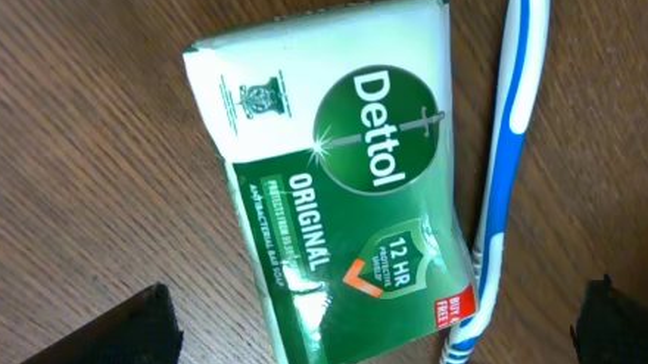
For alignment with the soap box at 323,86, what lateral step should the arm take?
-> 1.1 cm left.
For alignment with the toothbrush at 529,3, what lateral step should the arm take?
1: 3.9 cm right
2: 3.9 cm left
-> 1
Distance the end effector must still advance to draw level with the soap box at 323,86?
-> 2.0 cm.
With 10 cm more along my pointing direction, would I still be short of the toothbrush at 529,3?
1: No
2: Yes
-> 1
Robot, how far up or down in your own frame do you need to shift to line up with the toothbrush at 529,3?
1: 4.9 cm down
2: 4.9 cm up
-> 2
